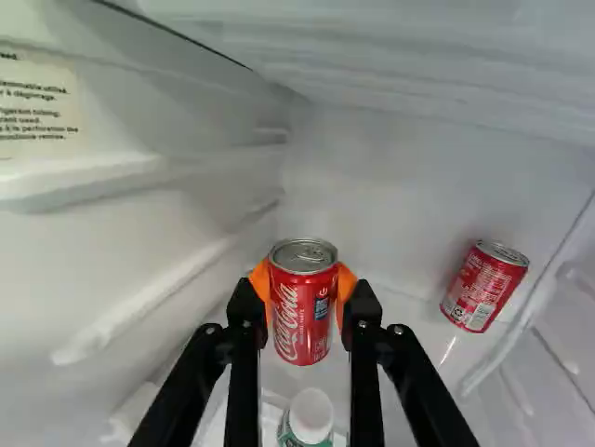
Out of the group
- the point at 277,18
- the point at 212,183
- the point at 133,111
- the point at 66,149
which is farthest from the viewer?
the point at 212,183

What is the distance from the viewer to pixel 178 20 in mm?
79

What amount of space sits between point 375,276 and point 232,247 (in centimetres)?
21.9

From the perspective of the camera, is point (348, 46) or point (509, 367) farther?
point (509, 367)

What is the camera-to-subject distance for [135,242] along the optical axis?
12.9 cm

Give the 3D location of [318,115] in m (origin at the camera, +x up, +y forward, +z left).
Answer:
(0.152, 0.287, -0.016)

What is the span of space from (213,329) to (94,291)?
64mm

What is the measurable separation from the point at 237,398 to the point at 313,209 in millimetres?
267

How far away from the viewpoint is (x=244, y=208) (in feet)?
0.787

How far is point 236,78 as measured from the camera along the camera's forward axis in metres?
0.176

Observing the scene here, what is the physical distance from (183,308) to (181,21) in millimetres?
184

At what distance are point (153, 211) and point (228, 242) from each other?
0.092 meters

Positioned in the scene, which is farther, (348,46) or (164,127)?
(164,127)

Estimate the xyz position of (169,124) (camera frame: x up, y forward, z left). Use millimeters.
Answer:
(65, 131, 81)

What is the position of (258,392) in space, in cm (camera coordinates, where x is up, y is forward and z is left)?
(-6.9, 9.7, 2.1)

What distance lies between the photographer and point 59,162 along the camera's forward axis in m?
0.087

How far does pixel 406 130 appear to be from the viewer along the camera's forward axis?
266mm

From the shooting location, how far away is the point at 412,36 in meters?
0.064

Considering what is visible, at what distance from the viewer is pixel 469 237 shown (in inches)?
11.40

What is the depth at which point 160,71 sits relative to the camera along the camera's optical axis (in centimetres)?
11.6

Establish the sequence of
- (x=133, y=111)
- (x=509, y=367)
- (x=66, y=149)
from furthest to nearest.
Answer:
(x=509, y=367)
(x=133, y=111)
(x=66, y=149)

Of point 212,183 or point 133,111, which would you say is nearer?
point 133,111

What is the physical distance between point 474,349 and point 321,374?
24.2 centimetres
